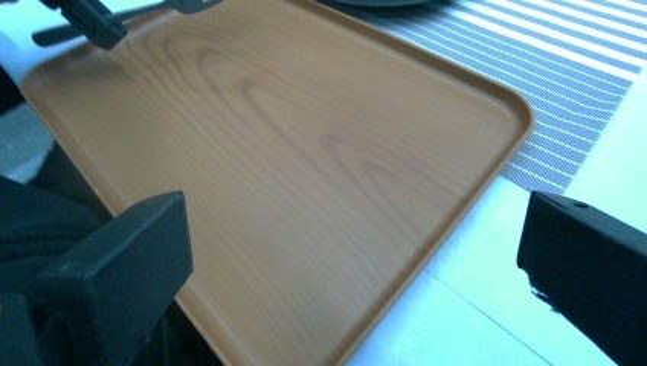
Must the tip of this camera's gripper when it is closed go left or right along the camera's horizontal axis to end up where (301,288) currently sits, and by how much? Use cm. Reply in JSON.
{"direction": "left", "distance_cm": 2.1}

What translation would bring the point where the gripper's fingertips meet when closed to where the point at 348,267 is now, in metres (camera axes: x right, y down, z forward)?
(0.006, 0.043, 0.081)

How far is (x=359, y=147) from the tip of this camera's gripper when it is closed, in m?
0.136

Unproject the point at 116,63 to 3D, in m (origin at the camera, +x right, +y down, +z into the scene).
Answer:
(-0.202, -0.117, 0.322)

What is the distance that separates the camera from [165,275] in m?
0.076

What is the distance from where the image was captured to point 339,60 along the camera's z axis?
30.0 cm

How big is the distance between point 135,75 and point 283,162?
185mm

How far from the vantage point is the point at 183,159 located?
24.9 cm

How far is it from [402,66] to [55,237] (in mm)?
290

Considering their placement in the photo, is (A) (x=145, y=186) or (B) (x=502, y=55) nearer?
(A) (x=145, y=186)

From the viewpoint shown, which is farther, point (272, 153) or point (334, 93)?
point (334, 93)

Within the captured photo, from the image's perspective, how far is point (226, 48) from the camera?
0.325m

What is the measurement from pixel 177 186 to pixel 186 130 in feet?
0.181

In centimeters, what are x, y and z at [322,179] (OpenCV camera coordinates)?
(0.0, -0.2, 23.0)

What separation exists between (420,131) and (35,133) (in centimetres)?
169.5

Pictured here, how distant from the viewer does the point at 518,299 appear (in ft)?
0.591

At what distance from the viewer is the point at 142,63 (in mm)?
320

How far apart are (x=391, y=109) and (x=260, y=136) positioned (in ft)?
0.344

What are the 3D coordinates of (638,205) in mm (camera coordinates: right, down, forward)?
(197, 14, 206)

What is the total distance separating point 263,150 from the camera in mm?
248

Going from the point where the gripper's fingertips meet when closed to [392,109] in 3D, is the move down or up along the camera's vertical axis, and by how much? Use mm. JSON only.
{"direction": "up", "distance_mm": 64}

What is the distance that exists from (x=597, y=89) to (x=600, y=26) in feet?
0.314

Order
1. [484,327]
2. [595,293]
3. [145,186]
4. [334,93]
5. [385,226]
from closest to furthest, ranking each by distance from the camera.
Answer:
[595,293] → [484,327] → [385,226] → [145,186] → [334,93]

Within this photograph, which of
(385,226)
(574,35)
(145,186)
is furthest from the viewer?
(574,35)

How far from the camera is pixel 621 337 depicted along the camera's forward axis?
6.5 centimetres

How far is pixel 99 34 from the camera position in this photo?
275mm
